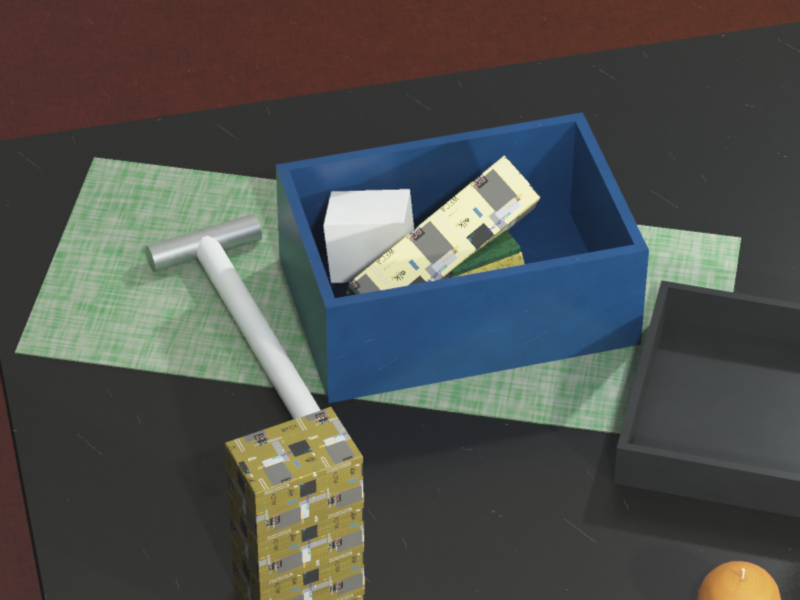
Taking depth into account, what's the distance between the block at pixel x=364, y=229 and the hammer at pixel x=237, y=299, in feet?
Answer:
My estimate is 0.5 ft.
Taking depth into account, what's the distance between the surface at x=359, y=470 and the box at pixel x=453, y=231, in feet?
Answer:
My estimate is 1.2 ft.
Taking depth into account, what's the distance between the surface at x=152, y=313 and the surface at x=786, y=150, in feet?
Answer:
My estimate is 2.2 ft.
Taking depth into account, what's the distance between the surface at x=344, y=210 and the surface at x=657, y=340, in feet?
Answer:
My estimate is 1.0 ft.
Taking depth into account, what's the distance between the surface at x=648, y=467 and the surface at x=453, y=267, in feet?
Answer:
My estimate is 0.9 ft.
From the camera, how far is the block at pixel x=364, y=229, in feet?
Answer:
The block at pixel x=364, y=229 sits about 8.4 ft away.
